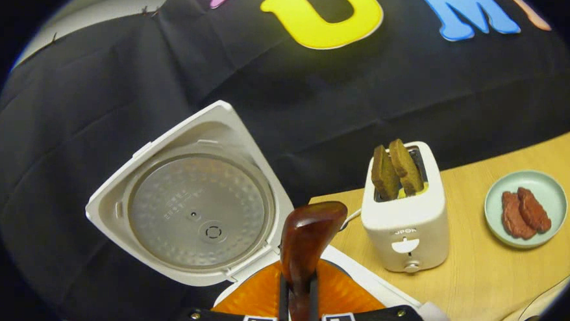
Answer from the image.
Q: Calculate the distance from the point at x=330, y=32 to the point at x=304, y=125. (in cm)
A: Approximately 35.9 cm.
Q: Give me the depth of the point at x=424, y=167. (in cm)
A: It's roughly 29.5 cm from the lens.
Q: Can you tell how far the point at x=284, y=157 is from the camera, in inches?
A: It's 31.5 in away.
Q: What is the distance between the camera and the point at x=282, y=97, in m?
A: Maybe 0.672 m.
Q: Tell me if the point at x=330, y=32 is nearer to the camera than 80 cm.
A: Yes
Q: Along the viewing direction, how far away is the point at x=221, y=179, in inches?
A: It's 9.6 in away.
